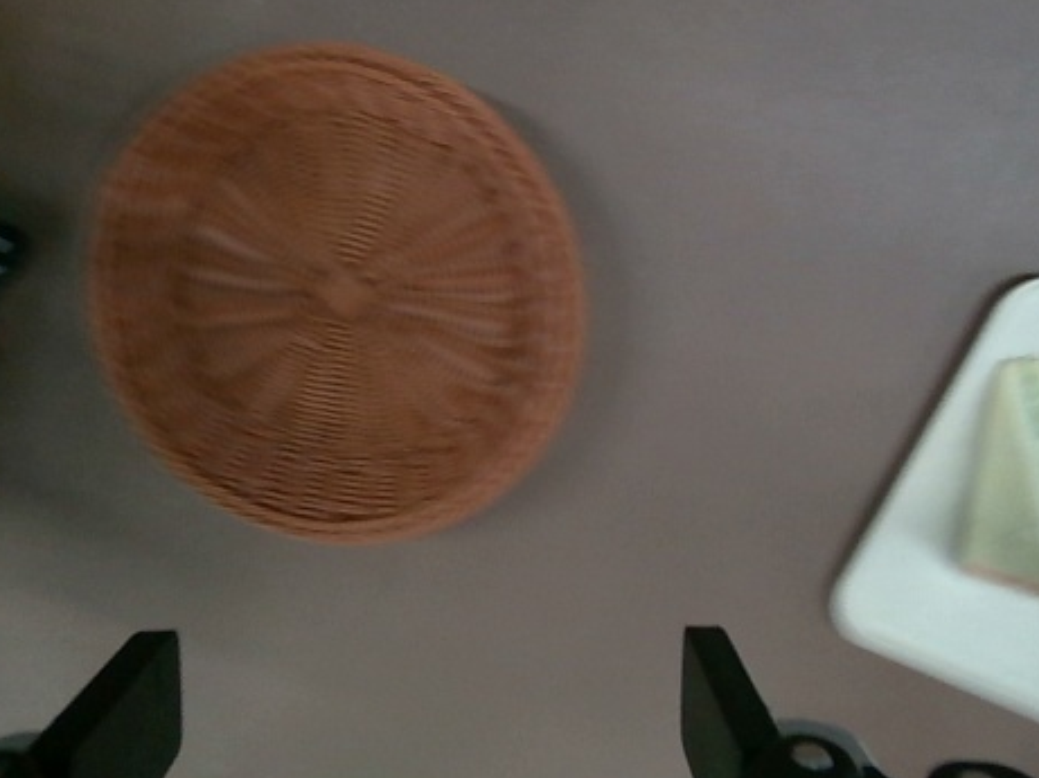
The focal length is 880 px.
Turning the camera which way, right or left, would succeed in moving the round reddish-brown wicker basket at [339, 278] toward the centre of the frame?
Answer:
Left.
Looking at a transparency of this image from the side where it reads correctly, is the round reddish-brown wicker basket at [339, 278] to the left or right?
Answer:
Left.
